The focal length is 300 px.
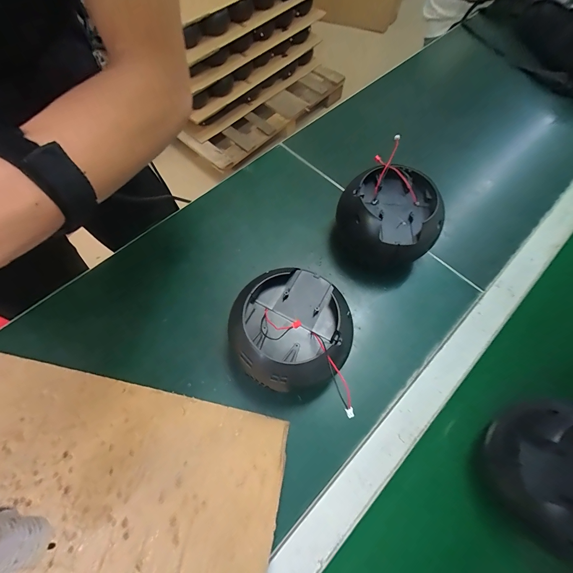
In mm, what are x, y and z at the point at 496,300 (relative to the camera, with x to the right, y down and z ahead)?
(284, 18, 412)

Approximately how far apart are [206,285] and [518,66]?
820mm

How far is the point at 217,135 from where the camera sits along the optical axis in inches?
57.23

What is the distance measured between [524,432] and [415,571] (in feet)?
1.06

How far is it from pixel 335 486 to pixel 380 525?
0.811 ft

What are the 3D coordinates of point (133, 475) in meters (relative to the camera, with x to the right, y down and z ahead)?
(-0.157, 0.193, 0.311)

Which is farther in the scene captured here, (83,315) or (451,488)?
(451,488)

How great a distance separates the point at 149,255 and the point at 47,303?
134 millimetres

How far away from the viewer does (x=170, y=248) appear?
437 mm

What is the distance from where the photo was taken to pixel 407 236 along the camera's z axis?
360 mm

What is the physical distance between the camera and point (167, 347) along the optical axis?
1.220ft

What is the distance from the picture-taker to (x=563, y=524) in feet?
0.79

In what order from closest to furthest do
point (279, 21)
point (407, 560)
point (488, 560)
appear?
point (488, 560)
point (407, 560)
point (279, 21)

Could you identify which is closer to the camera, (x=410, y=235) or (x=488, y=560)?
(x=410, y=235)

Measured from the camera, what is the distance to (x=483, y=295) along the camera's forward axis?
41.1 centimetres

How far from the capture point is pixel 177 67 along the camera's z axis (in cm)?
24.9

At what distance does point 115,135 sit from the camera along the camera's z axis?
24.0cm

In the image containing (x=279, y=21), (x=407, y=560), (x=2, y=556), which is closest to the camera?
(x=2, y=556)

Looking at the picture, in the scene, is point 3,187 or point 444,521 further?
point 444,521

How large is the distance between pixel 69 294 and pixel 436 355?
470mm

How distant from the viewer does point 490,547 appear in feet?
1.33

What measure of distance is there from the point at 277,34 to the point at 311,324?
162.6cm

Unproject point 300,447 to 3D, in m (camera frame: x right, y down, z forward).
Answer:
(0.015, 0.181, 0.341)
